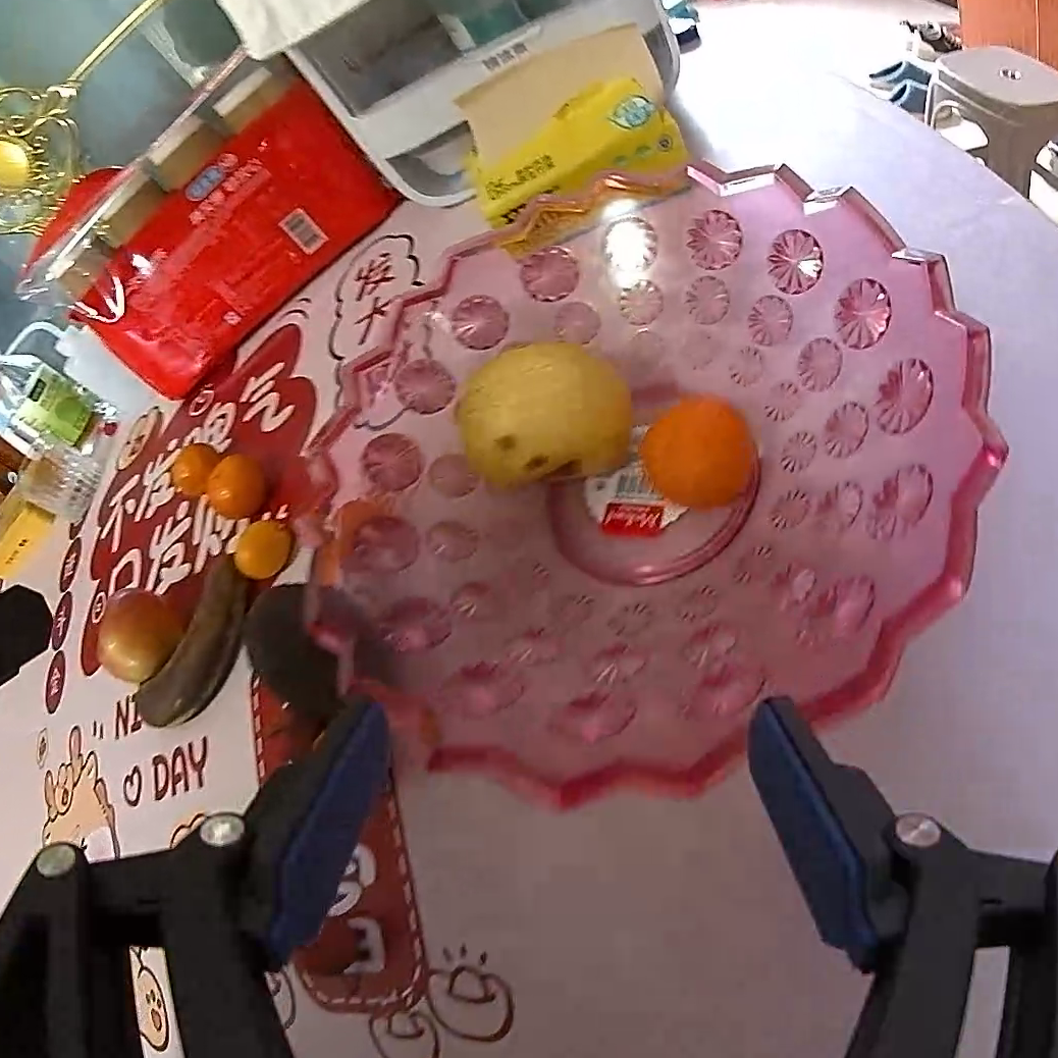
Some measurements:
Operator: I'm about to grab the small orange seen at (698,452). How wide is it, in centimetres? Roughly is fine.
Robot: about 4 centimetres
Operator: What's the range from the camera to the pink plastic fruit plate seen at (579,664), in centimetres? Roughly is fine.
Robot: about 22 centimetres
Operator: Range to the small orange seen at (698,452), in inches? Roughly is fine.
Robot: about 9 inches
